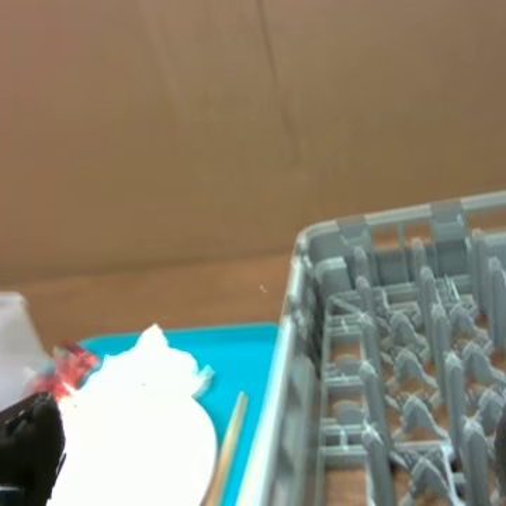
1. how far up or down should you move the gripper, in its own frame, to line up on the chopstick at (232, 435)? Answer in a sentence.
To line the gripper up with the chopstick at (232, 435) in its own frame, it must move 8.9 in down.
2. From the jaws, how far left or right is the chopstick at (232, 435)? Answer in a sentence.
I need to move sideways to line up with the chopstick at (232, 435), and the move is 1.5 in left.
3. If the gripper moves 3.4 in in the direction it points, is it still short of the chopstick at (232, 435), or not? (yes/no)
Yes.
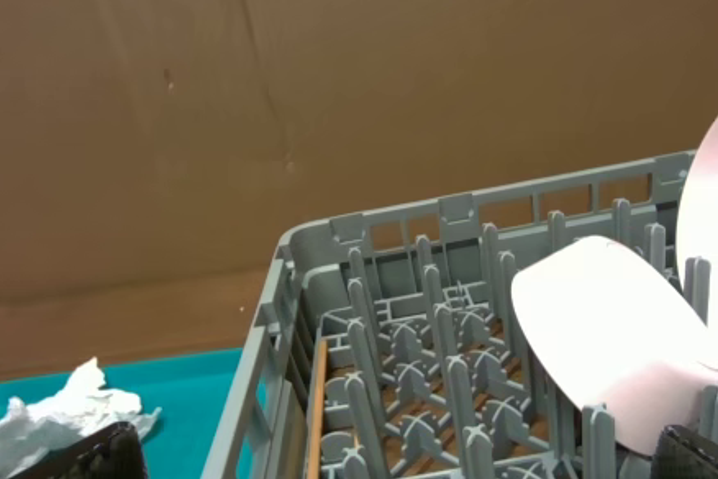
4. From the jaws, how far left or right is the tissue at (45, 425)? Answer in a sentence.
I need to move sideways to line up with the tissue at (45, 425), and the move is 9.9 in left.
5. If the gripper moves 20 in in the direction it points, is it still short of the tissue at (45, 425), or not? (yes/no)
No.
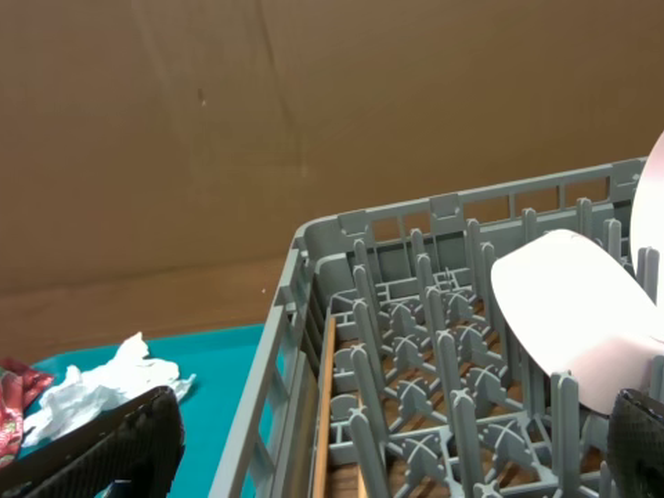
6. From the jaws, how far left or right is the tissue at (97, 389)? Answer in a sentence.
I need to move sideways to line up with the tissue at (97, 389), and the move is 10.0 in left.
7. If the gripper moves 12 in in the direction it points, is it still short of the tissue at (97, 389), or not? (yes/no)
No.
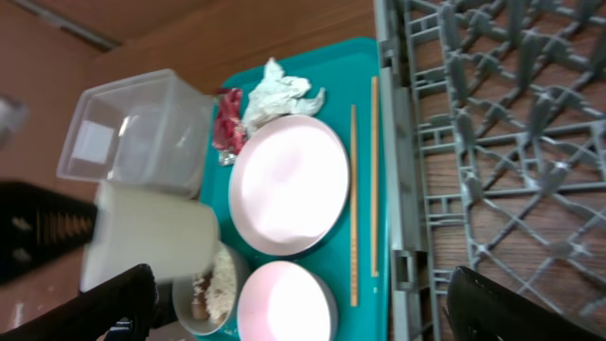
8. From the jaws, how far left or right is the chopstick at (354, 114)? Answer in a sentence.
I need to move sideways to line up with the chopstick at (354, 114), and the move is 2.6 in right.
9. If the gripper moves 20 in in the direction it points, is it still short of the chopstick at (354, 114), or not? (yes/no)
No.
